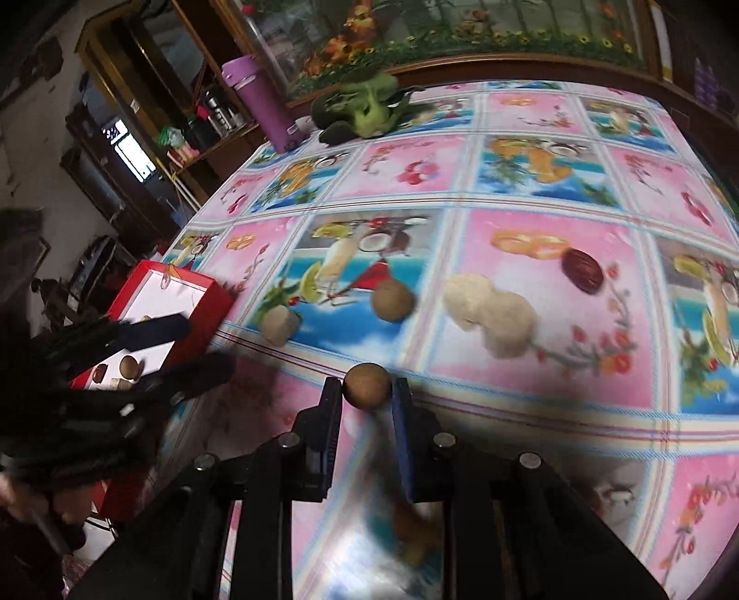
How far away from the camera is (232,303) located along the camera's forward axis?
23.0cm

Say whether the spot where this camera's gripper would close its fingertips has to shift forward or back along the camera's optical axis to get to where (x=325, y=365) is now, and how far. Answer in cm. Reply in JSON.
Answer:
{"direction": "forward", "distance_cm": 3.0}

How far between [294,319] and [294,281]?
0.047m

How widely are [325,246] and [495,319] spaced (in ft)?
0.501

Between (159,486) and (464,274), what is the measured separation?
262 millimetres

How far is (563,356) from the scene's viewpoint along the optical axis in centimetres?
11.1

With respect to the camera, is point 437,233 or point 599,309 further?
point 437,233

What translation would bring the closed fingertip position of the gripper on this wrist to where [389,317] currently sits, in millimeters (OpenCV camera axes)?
(11, -34, 22)

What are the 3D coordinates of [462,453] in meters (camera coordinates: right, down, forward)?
(0.027, 0.040, 0.069)

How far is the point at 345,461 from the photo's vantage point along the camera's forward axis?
0.402 ft

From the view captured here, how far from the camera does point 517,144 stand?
0.713ft

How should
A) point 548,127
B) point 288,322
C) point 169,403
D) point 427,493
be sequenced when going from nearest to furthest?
point 427,493, point 169,403, point 288,322, point 548,127

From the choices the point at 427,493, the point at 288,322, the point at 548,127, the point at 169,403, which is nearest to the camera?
the point at 427,493

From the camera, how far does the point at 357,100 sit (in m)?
0.286

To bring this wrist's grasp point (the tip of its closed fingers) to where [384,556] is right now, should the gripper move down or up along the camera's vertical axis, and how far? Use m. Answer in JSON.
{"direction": "down", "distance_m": 0.069}

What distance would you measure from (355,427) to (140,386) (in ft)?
0.340

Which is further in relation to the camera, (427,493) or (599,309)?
(599,309)

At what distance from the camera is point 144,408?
0.283 feet

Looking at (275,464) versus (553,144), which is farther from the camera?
(553,144)

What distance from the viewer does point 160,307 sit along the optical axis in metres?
0.279

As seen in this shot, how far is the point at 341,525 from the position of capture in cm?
10.3

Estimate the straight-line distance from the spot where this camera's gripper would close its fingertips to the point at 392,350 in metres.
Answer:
0.029

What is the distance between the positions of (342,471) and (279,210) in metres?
0.273

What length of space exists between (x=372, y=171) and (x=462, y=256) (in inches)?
6.44

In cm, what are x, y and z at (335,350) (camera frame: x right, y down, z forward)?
(-1.8, 2.2, 16.2)

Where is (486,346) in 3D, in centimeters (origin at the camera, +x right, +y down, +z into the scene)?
(5.9, 1.7, 13.0)

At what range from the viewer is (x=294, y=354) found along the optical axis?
0.171 m
